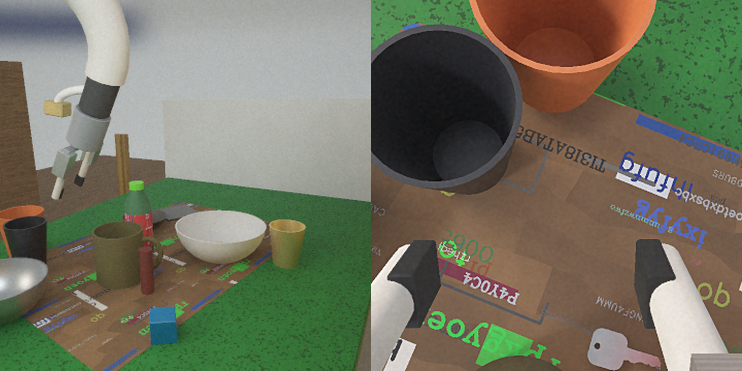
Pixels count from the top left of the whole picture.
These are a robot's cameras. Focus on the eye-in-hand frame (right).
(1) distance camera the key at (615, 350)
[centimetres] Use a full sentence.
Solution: In camera coordinates, the key at (615, 350) has a depth of 28.0 centimetres.
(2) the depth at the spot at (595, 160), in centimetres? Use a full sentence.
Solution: The z-distance from the camera to the spot at (595, 160) is 30.2 centimetres.
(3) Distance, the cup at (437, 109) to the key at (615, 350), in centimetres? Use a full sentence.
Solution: The actual distance between the cup at (437, 109) and the key at (615, 350) is close to 18.7 centimetres.
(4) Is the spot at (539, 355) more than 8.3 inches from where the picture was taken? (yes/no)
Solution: Yes
